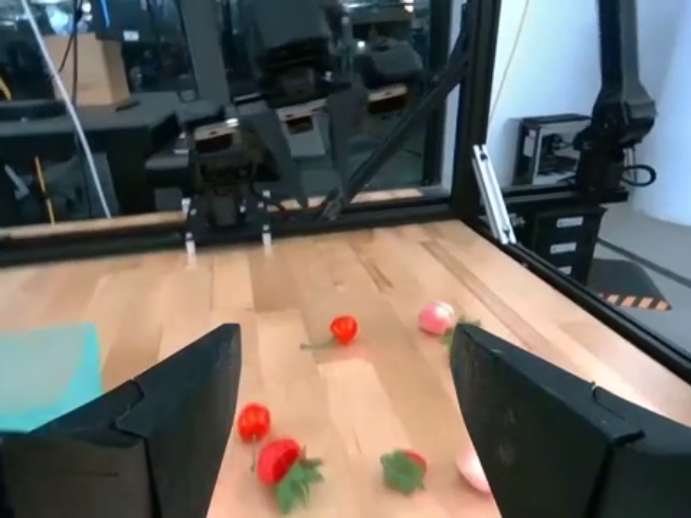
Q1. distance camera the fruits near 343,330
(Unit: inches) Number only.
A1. 16.9

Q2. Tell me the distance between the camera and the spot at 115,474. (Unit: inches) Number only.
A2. 1.9

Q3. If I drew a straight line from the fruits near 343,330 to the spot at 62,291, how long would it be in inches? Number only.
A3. 14.0

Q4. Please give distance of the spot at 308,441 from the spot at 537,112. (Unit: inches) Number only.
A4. 142.4

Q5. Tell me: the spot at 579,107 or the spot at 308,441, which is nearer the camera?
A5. spot at 308,441

